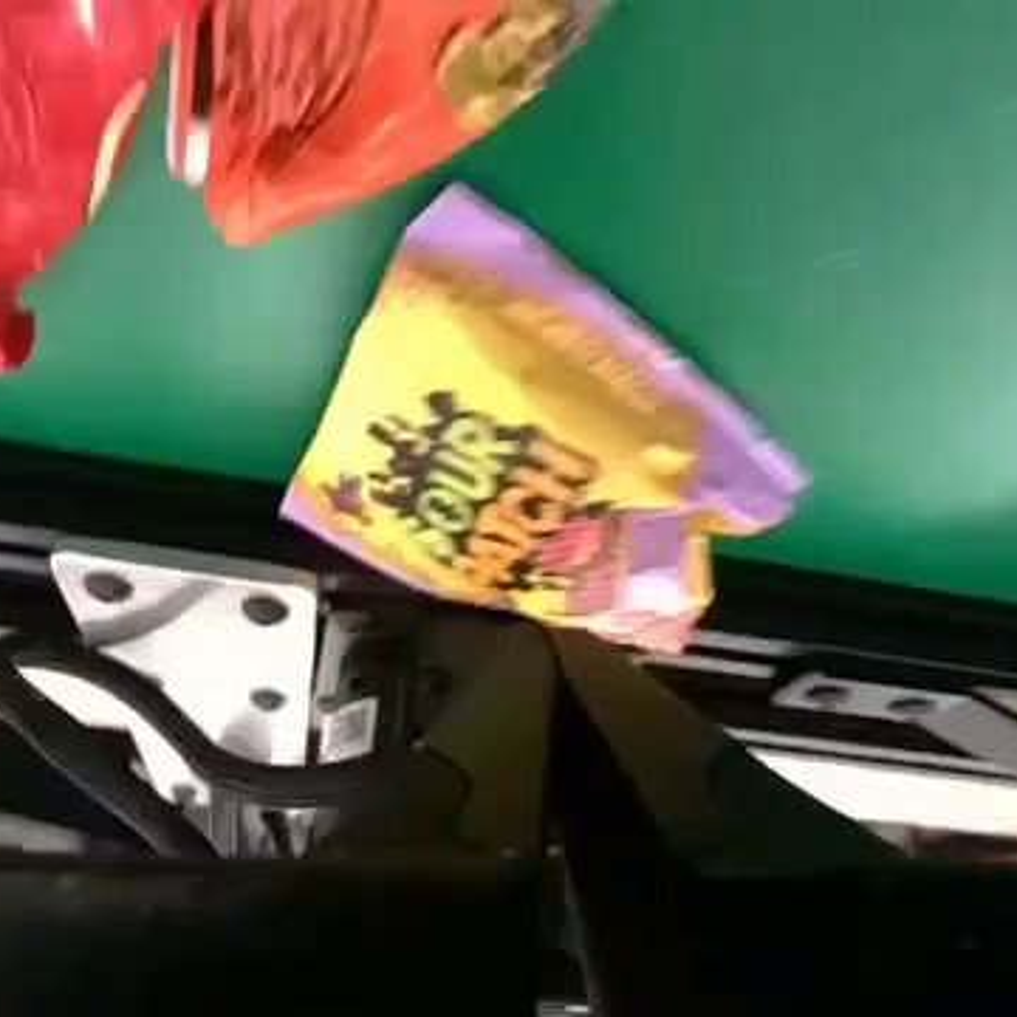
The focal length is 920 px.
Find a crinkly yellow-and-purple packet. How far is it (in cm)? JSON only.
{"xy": [538, 461], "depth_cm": 13.7}
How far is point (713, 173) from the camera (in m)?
0.111
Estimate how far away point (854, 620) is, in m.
0.188
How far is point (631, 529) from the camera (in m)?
0.145
